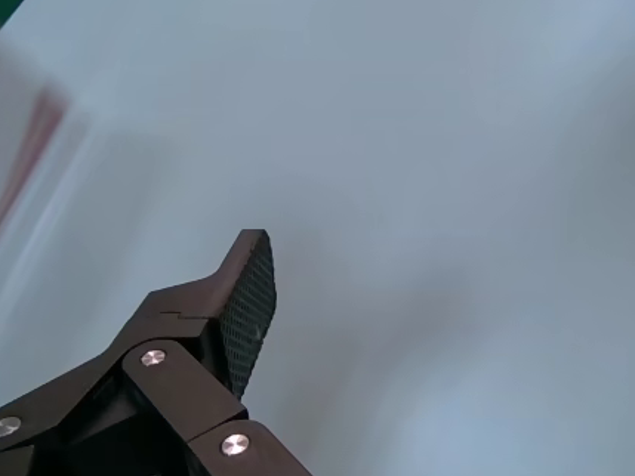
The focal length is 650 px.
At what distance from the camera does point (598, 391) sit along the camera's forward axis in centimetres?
38.5

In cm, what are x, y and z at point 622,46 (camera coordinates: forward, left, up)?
(41.4, -21.0, 13.3)

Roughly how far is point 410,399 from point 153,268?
6.69 inches

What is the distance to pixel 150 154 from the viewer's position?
40.3cm

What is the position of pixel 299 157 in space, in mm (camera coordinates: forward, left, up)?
(403, 9, 50)

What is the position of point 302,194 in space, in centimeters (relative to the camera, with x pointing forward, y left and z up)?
(40.0, 0.8, 2.7)

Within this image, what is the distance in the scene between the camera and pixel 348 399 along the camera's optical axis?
1.271 ft

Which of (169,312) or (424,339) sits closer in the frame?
(169,312)

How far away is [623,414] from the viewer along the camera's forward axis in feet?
1.257

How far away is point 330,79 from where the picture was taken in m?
0.410

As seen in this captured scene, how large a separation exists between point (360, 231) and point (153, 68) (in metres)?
0.161

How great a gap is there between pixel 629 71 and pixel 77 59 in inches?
14.01

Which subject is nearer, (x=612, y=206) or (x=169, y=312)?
(x=169, y=312)

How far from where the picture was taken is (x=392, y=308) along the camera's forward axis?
39.3 cm

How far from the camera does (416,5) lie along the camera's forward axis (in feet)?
1.367

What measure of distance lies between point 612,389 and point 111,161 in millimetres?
336

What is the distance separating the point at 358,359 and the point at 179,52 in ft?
0.716

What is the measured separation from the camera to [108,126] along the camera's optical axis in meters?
0.406

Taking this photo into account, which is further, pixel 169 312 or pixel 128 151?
pixel 128 151

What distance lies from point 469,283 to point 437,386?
0.066 meters

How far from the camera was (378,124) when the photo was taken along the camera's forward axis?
40.6cm
